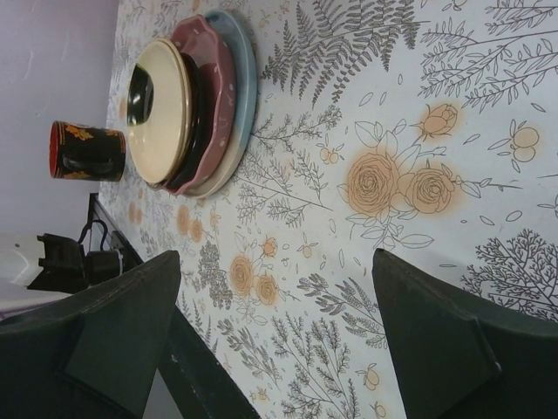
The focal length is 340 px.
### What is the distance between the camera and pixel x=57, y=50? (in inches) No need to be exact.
28

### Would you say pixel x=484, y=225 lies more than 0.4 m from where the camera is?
no

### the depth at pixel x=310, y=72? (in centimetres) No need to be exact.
27

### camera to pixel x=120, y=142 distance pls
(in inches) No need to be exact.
25

